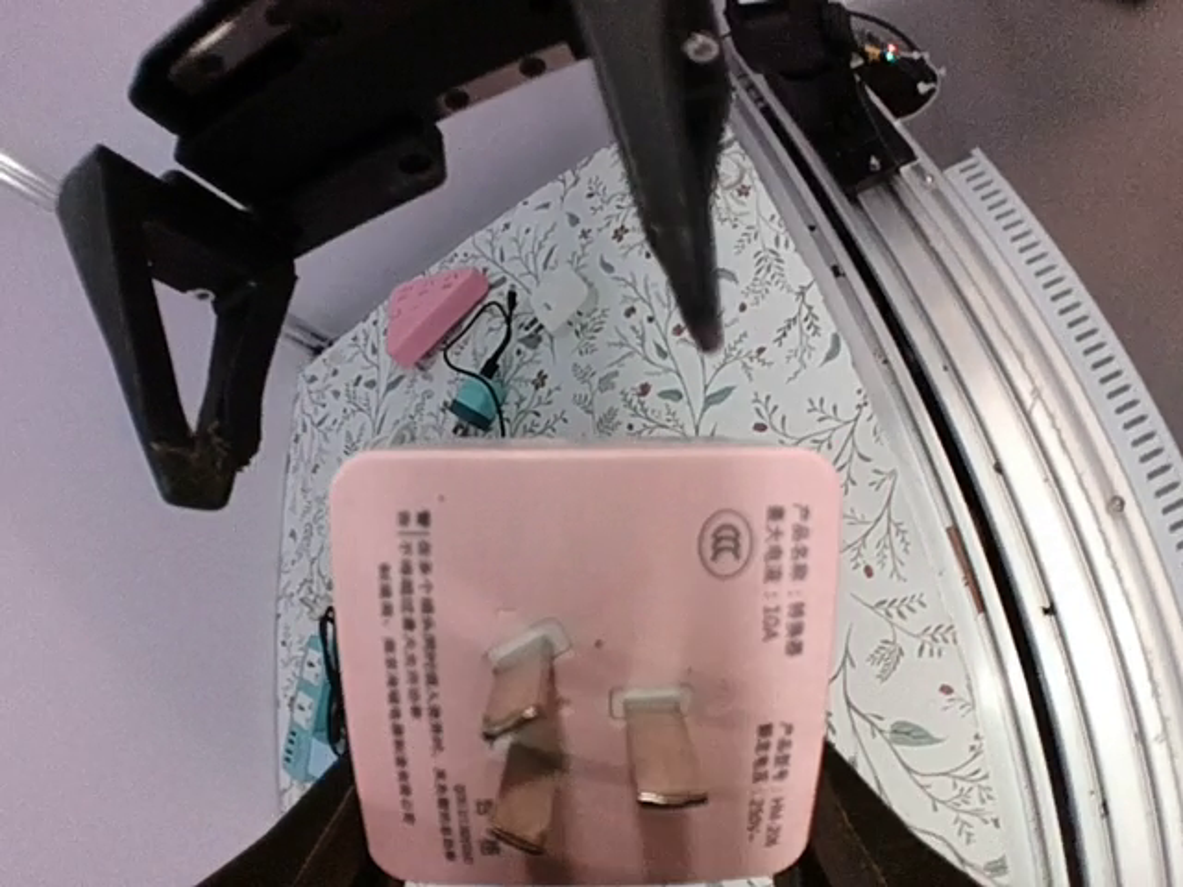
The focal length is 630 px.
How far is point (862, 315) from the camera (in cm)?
41.4
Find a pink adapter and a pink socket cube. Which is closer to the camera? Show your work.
Pink adapter: at (585, 632), depth ~ 6.9 cm
Pink socket cube: at (429, 305), depth ~ 66.6 cm
Comparison: 6.9 < 66.6
Closer: pink adapter
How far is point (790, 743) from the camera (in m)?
0.07
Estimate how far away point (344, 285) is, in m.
0.86
